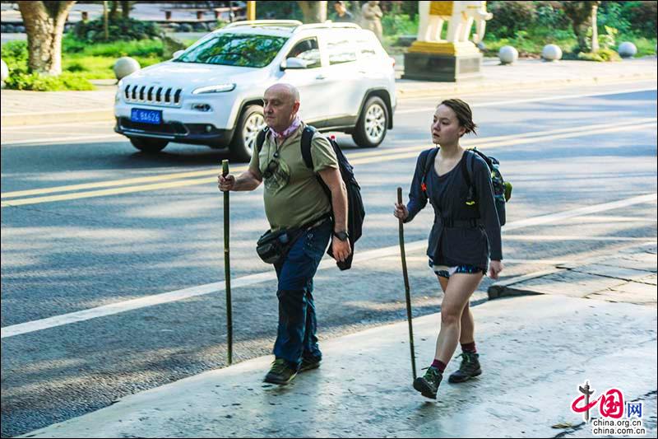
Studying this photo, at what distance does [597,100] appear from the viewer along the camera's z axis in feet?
80.1

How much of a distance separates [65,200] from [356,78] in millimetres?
4995

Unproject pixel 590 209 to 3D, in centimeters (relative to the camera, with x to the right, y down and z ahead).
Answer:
(288, -11, 1183)

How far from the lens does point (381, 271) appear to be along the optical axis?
8.92 meters

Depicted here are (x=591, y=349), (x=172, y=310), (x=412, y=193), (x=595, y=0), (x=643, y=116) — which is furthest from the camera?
(x=595, y=0)

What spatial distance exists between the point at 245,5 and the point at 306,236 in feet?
166

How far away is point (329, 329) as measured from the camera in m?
7.22

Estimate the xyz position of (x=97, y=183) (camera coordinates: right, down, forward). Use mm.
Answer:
(-2724, -426, 12609)

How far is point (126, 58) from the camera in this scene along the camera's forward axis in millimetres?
24016

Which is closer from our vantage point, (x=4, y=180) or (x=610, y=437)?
(x=610, y=437)

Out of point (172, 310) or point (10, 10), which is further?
point (10, 10)

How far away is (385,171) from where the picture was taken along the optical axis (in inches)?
542

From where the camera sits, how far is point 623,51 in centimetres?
4134

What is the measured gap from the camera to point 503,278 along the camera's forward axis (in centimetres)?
871

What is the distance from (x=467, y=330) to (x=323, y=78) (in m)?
9.27

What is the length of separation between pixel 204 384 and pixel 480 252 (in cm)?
187

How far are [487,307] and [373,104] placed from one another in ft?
27.4

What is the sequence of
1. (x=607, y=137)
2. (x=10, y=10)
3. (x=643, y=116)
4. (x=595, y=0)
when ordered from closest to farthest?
(x=607, y=137)
(x=643, y=116)
(x=595, y=0)
(x=10, y=10)

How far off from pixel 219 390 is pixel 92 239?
4.83m

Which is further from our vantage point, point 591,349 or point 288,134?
point 591,349

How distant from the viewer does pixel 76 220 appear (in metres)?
10.6

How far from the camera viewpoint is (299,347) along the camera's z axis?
5.38m

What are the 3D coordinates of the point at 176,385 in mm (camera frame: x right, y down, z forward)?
(-801, 872, 5625)
